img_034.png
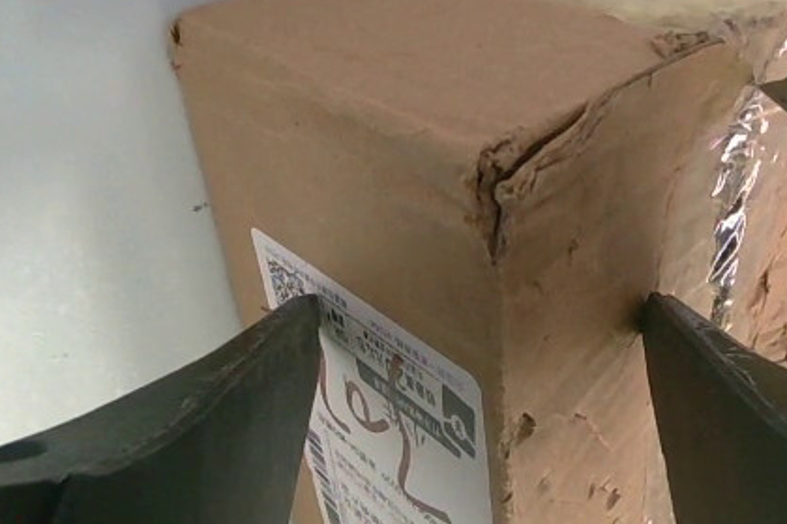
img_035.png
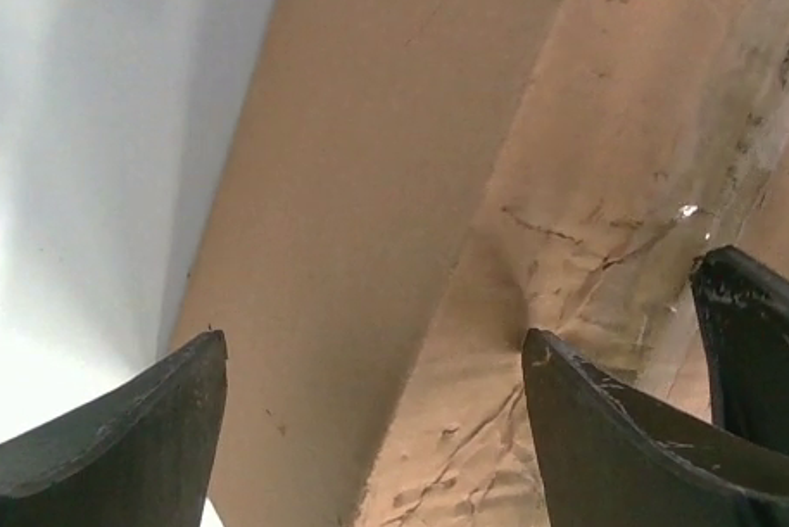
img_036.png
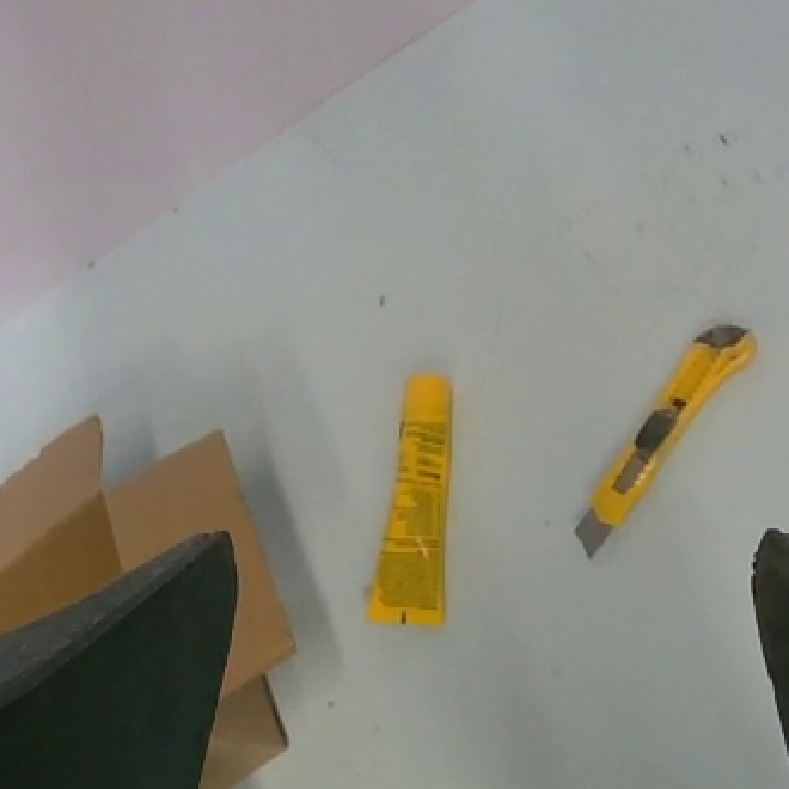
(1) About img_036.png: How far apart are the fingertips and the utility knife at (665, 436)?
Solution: approximately 14.4 inches
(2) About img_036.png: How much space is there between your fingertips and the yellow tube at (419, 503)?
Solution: approximately 15.5 inches
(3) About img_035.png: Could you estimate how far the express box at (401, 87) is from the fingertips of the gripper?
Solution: approximately 2.1 inches
